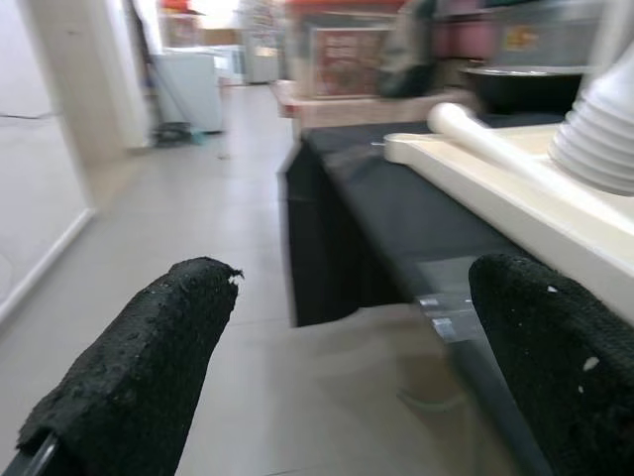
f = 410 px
Prompt: Range to the point at <321, 54>? Use meters. Just the number.
Response: 1.196

Prompt: Checking: how far is the point at <391, 39> from the point at <315, 75>? Use meters. Just the number.
Response: 0.248

Prompt: How much deeper does the point at <391, 39> sit in the image than the point at <375, 242>? Use meters. Just the number.
Response: 0.775

Prompt: So how far is the point at <321, 54> from the point at <395, 149>? Use meters. Just the number.
Response: 0.700

